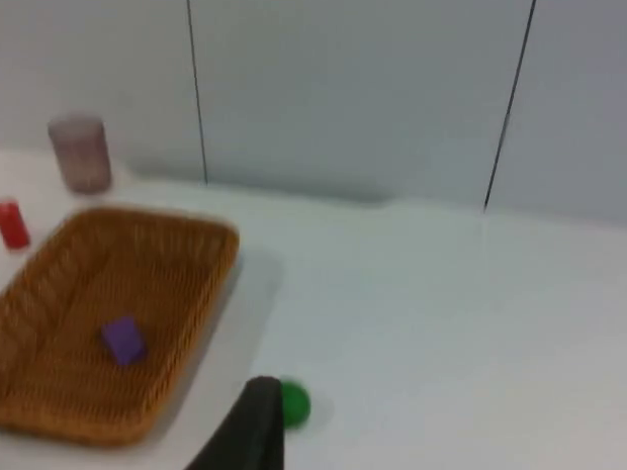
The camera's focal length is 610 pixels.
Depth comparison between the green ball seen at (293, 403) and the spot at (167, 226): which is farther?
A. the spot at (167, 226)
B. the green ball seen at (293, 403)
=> A
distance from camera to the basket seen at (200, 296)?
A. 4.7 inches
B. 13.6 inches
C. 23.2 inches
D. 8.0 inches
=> C
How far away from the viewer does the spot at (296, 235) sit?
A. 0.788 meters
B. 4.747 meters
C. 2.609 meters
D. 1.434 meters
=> A
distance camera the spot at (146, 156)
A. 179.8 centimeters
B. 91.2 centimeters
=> B
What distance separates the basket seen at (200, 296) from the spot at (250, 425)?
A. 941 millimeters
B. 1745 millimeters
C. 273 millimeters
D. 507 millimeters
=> D
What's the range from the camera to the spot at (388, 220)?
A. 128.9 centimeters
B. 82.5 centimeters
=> B
